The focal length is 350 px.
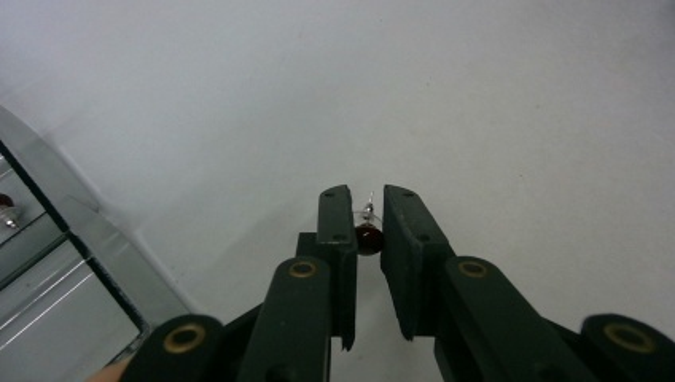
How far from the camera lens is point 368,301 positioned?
0.412ft

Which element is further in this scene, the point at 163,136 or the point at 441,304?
the point at 163,136

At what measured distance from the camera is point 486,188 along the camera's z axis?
0.475 feet

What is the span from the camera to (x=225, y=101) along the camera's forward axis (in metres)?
0.162

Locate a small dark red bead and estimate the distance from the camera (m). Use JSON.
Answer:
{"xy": [366, 237], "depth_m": 0.096}

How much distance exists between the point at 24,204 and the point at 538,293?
0.203 meters

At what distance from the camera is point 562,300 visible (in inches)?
4.97

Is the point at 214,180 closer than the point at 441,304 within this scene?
No

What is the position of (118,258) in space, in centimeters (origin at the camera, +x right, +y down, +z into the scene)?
(-8.2, 2.5, 12.8)

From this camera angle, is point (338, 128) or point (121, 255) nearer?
point (121, 255)

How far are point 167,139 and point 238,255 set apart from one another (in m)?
0.064

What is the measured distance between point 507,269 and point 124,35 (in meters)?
0.214

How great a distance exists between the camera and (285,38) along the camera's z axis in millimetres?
180

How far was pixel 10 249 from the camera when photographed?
130 millimetres

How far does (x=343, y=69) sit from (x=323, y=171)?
5.8cm

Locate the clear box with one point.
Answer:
(54, 263)

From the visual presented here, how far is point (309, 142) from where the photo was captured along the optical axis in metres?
0.153

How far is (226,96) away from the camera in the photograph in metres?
0.163

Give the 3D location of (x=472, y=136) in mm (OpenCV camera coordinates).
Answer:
(61, -25, 155)
